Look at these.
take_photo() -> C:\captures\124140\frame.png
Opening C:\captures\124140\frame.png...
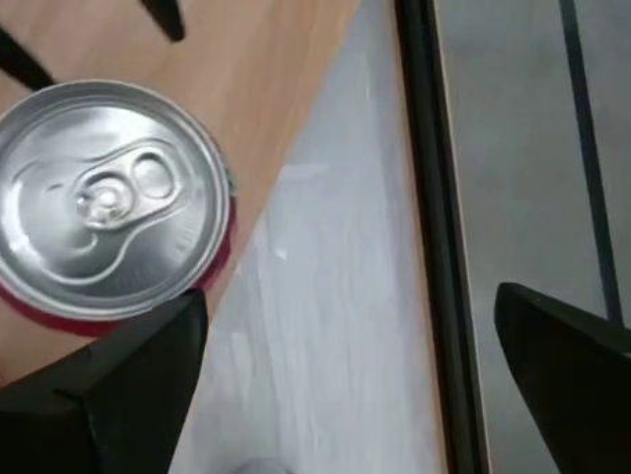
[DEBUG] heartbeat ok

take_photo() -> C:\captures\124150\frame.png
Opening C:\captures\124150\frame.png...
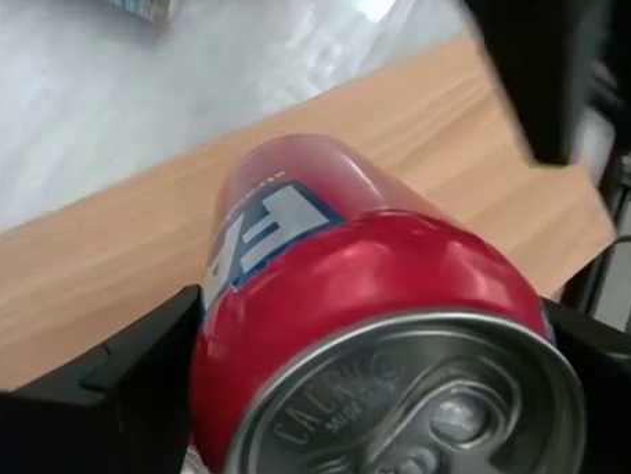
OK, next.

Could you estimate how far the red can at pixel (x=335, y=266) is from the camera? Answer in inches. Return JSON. {"estimate_in": 2.5}
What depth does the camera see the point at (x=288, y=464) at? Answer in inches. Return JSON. {"estimate_in": 2.6}
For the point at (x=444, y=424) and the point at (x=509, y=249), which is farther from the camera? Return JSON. {"estimate": "point at (x=509, y=249)"}
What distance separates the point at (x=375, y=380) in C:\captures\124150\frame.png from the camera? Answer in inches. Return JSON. {"estimate_in": 2.5}
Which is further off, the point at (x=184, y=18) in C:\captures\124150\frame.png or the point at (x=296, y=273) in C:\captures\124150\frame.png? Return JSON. {"estimate": "point at (x=184, y=18) in C:\\captures\\124150\\frame.png"}
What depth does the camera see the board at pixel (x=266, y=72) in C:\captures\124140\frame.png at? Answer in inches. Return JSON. {"estimate_in": 9.6}
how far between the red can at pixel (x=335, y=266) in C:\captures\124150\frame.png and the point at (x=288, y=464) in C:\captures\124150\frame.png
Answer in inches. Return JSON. {"estimate_in": 1.2}
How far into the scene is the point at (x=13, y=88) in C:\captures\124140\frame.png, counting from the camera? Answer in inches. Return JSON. {"estimate_in": 7.9}
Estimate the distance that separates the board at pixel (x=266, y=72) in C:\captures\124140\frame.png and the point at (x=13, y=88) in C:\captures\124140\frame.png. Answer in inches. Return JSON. {"estimate_in": 4.8}
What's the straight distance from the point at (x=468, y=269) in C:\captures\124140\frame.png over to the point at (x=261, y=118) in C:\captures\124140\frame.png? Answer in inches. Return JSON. {"estimate_in": 7.1}
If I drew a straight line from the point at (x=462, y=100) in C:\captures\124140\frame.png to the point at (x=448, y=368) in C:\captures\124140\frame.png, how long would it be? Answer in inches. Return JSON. {"estimate_in": 50.7}
